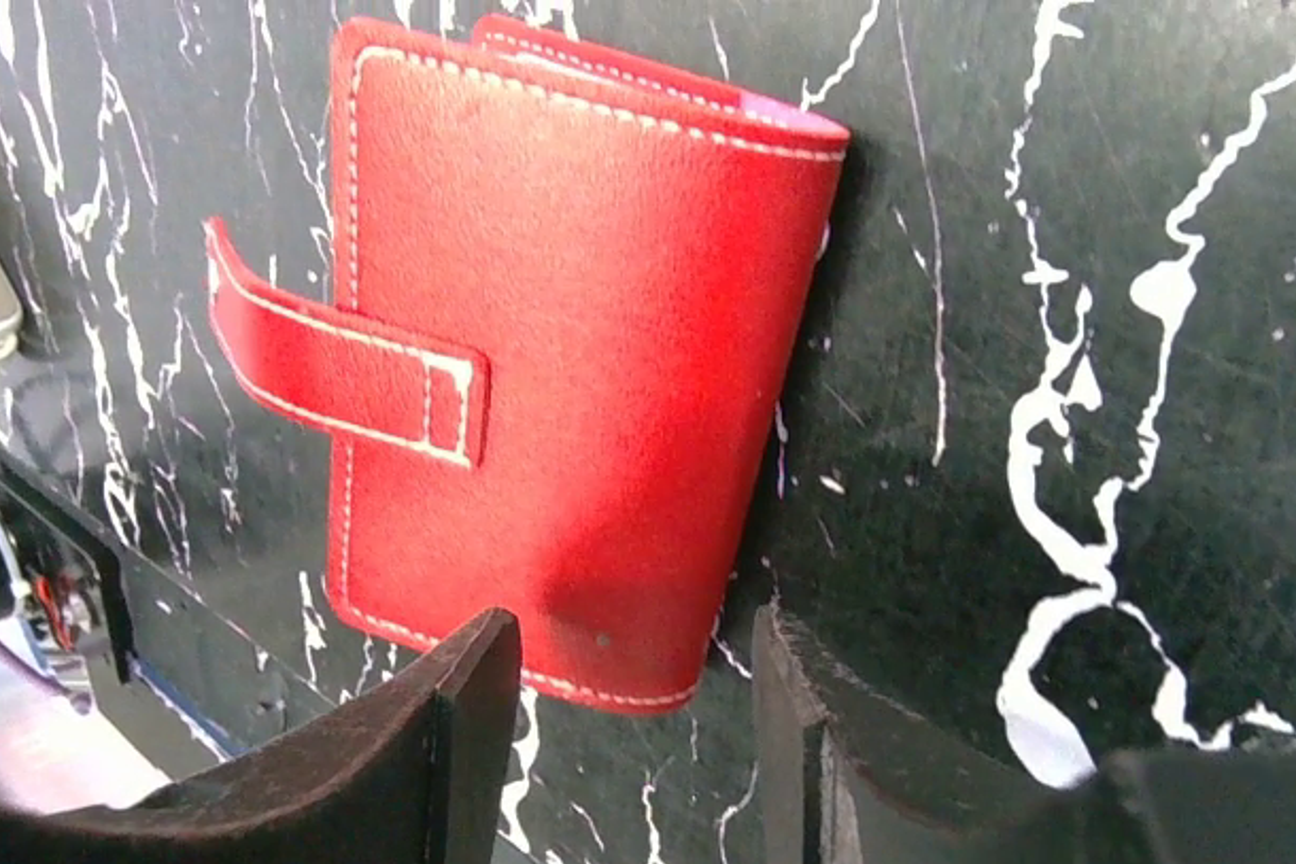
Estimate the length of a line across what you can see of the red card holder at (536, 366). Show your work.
True span: about 9.7 cm
Edge pixels: (208, 263), (767, 426)
Span in pixels = sqrt((767 - 208)^2 + (426 - 263)^2) = 582 px
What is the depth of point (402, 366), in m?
0.14
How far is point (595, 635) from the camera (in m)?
0.16
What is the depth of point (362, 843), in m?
0.07
